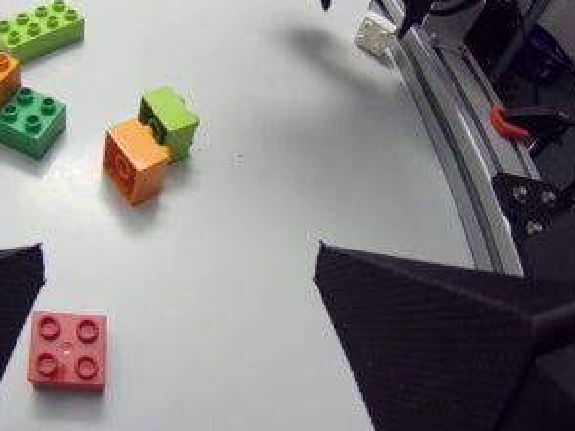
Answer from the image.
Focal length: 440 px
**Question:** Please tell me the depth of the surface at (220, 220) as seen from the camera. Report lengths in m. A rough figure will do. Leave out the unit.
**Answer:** 0.24

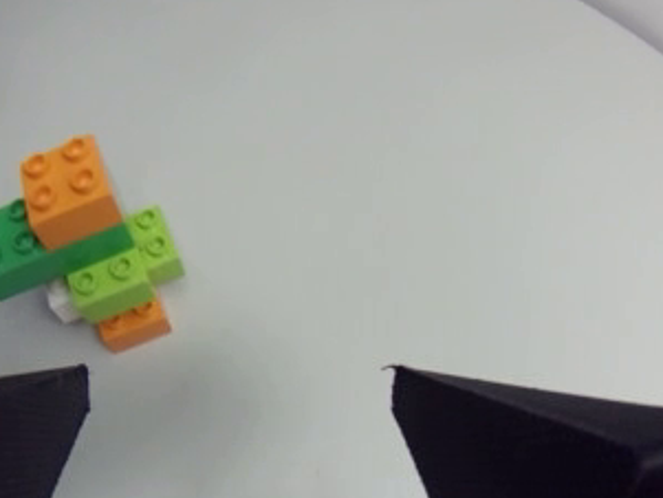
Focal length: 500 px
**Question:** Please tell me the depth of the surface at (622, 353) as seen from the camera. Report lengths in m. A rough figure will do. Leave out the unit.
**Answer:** 0.25

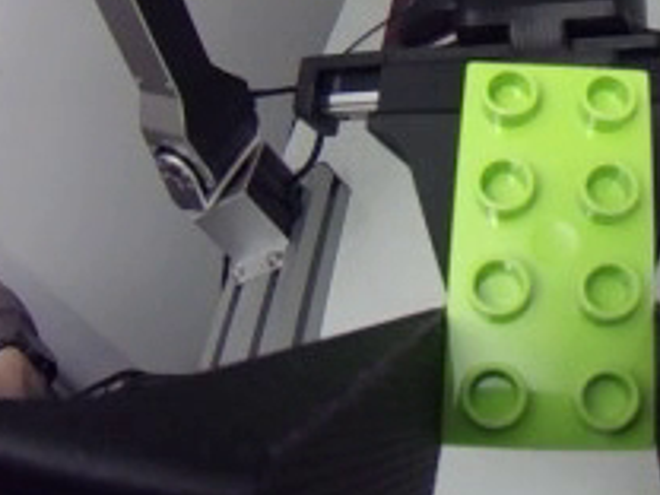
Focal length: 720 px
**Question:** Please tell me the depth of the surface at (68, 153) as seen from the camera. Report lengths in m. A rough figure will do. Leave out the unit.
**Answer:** 1.66

